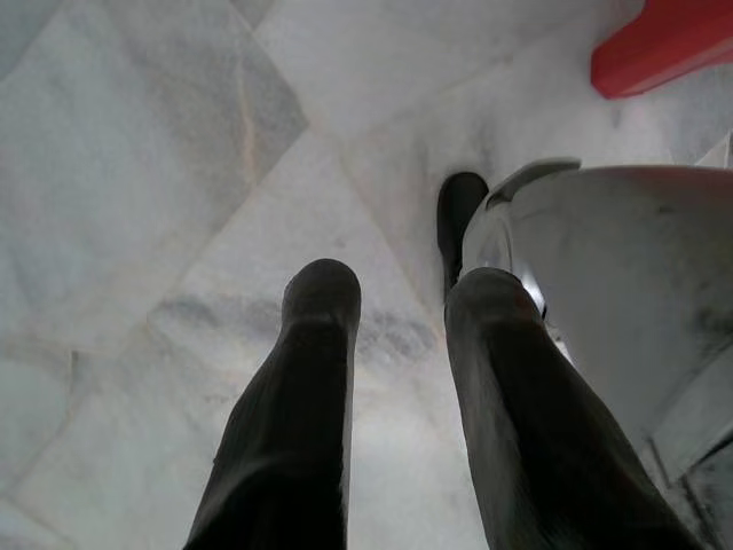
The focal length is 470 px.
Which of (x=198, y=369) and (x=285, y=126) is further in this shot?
(x=198, y=369)

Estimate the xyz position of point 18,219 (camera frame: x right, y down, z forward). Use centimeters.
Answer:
(-50.4, -7.3, 66.2)

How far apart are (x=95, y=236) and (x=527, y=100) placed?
614 mm

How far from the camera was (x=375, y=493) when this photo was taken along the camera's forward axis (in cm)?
68.6

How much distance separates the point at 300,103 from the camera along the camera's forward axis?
23.16 inches

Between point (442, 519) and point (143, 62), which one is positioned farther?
point (442, 519)

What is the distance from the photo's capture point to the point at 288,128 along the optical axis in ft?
1.958

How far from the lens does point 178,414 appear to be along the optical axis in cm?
71.7

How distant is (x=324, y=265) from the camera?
4.19 inches

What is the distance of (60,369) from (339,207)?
51.2cm

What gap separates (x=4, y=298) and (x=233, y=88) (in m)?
0.478

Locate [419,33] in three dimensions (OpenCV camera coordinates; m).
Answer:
(0.060, -0.288, 0.561)

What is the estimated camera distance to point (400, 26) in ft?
1.839

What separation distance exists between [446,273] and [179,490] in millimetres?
566

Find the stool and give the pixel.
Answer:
(659, 47)

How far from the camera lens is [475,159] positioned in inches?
23.32

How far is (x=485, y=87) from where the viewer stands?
57.2 cm
